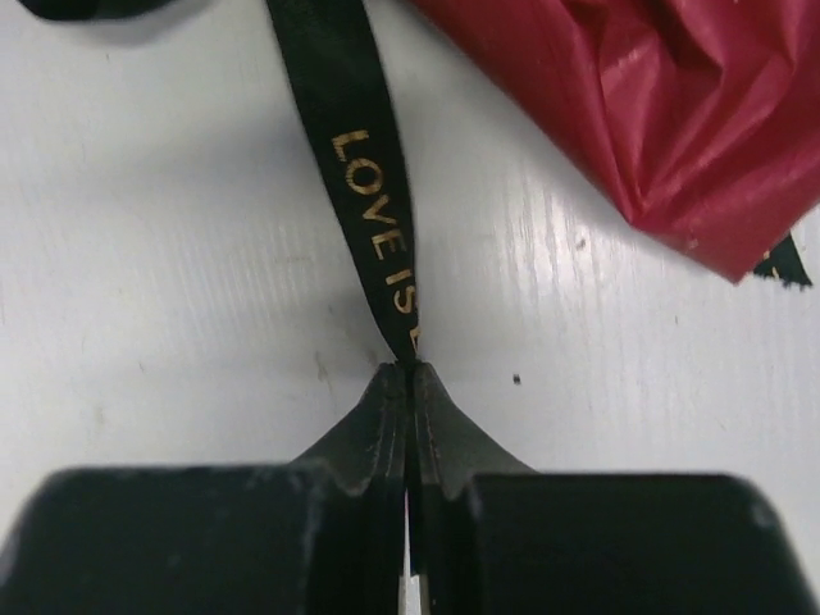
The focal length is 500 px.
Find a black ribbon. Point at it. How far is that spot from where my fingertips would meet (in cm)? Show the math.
Where the fingertips would meet: pixel (406, 373), depth: about 14.9 cm
Black ribbon: pixel (326, 37), depth: about 12.8 cm
Ahead = object depth - fingertip depth = 12.8 - 14.9 = -2.1 cm
Right of the fingertips: about -2.1 cm
Down from the fingertips: about -8.9 cm
Straight-line distance = sqrt(ahead^2 + right^2 + down^2) = sqrt((-2.1)^2 + (-2.1)^2 + (-8.9)^2) = 9.4 cm
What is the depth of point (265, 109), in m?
0.141
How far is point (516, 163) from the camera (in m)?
0.139
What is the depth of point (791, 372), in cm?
14.4
